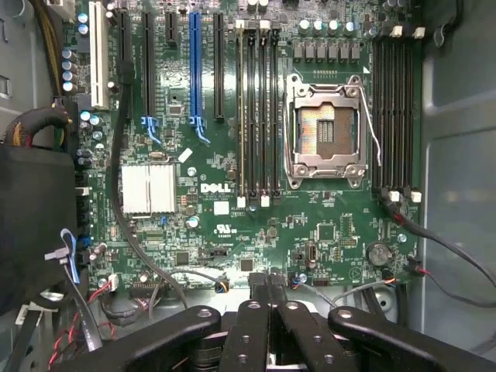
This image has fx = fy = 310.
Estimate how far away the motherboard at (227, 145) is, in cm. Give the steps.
Physical size ~ 31.0 cm
Endpoints: (79, 145), (419, 145)
Size in pixels = 419 - 79 = 340 px
Distance = focal length * physical size / size in pixels = 310 * 31.0 / 340 = 28.3 cm
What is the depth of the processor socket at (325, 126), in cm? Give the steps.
Physical size ~ 8.3 cm
Endpoints: (325, 84), (325, 177)
Size in pixels = 177 - 84 = 93 px
Distance = focal length * physical size / size in pixels = 310 * 8.3 / 93 = 27.7 cm
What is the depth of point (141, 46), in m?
0.27
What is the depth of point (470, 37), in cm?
22.9
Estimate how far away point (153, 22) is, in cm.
26.4
